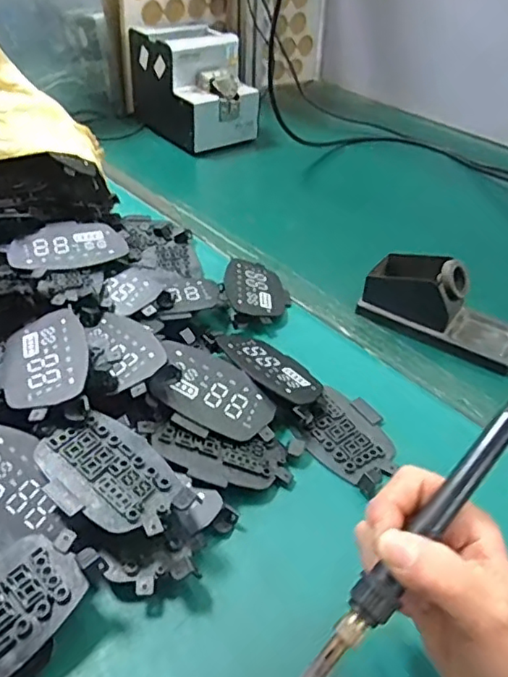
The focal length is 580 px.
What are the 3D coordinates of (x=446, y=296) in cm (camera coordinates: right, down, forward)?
(17.9, -3.9, 53.7)

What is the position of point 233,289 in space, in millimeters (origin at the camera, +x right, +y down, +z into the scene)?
(-20, -48, 572)

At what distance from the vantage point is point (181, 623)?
1.132 ft

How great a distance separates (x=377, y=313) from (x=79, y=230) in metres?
0.301

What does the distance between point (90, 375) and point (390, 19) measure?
99.2cm

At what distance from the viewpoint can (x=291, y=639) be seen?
1.119 feet

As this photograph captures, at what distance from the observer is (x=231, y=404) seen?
444 mm

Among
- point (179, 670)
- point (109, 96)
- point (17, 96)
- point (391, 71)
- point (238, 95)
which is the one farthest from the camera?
point (391, 71)

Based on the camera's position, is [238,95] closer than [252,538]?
No

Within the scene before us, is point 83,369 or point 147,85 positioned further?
point 147,85

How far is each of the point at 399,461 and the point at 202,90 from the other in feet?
2.165

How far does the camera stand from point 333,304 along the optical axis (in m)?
0.601

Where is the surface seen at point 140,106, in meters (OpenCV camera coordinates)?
(-0.194, -0.396, 0.980)

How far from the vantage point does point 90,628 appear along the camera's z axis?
0.341 m

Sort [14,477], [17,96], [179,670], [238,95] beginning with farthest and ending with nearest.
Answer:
[238,95] → [17,96] → [14,477] → [179,670]

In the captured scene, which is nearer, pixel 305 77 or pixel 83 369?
pixel 83 369

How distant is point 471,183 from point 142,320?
58.9cm

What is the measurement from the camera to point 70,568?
33.5cm

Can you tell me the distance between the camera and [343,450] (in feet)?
1.457

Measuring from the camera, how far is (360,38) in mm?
1135

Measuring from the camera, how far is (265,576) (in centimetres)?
37.0

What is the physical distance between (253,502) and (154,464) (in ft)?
0.255

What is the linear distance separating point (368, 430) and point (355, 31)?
3.160ft
